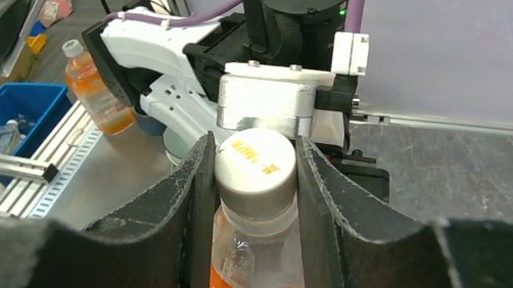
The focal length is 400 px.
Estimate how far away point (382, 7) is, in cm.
63.8
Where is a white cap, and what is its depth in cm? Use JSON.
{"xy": [257, 157], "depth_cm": 13.5}
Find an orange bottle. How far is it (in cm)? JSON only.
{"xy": [106, 111], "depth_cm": 76.5}
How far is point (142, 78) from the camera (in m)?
0.506
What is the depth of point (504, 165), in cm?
62.2
